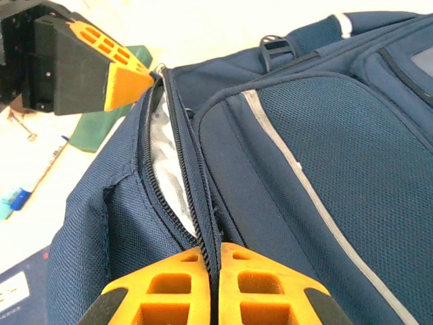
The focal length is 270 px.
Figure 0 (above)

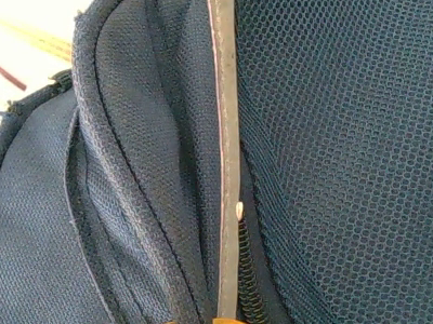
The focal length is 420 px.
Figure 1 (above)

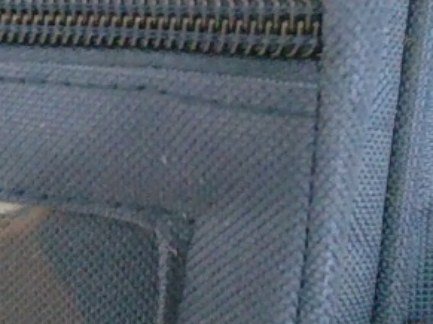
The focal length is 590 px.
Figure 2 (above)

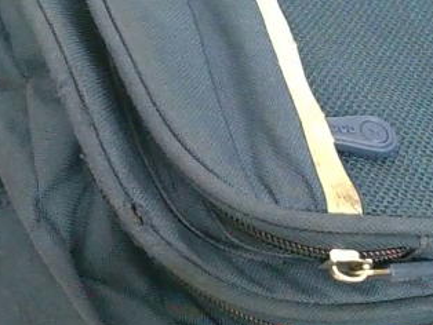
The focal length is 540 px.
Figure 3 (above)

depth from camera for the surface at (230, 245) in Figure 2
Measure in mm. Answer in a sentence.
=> The camera's distance to the surface at (230, 245) in Figure 2 comes out to 75 mm.
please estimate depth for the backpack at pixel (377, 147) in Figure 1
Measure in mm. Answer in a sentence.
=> The backpack at pixel (377, 147) in Figure 1 lies at roughly 125 mm from the camera.
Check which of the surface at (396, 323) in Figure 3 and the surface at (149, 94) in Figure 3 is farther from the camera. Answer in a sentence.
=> Between the surface at (396, 323) in Figure 3 and the surface at (149, 94) in Figure 3, the more distant from the lens is the surface at (396, 323) in Figure 3.
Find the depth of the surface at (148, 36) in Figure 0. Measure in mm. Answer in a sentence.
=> Looking through the camera, the surface at (148, 36) in Figure 0 is about 497 mm away.
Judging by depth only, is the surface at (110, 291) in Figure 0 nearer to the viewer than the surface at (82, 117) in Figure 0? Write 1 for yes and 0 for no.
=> 1
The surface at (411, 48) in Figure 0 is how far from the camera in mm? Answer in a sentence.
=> The surface at (411, 48) in Figure 0 lies at roughly 243 mm from the camera.
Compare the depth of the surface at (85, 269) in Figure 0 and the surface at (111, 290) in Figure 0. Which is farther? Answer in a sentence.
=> Of the surface at (85, 269) in Figure 0 and the surface at (111, 290) in Figure 0, the camera is farther from the surface at (85, 269) in Figure 0.
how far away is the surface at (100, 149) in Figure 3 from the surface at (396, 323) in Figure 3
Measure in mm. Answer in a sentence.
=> A string stretched from the surface at (396, 323) in Figure 3 to the surface at (100, 149) in Figure 3 would measure 98 mm.
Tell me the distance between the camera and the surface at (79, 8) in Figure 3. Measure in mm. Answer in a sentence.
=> The depth of the surface at (79, 8) in Figure 3 is 156 mm.
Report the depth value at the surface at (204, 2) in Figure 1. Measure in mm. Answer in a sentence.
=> The surface at (204, 2) in Figure 1 sits 108 mm from the camera.
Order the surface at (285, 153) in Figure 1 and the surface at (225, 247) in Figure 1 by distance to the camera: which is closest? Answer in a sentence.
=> In the comparison between the surface at (285, 153) in Figure 1 and the surface at (225, 247) in Figure 1, the closer to the camera is the surface at (225, 247) in Figure 1.
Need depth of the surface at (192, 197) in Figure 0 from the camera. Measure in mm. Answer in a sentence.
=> The estimated depth of the surface at (192, 197) in Figure 0 from the camera is 90 mm.
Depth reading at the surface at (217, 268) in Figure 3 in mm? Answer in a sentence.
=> The surface at (217, 268) in Figure 3 is at a depth of 143 mm.
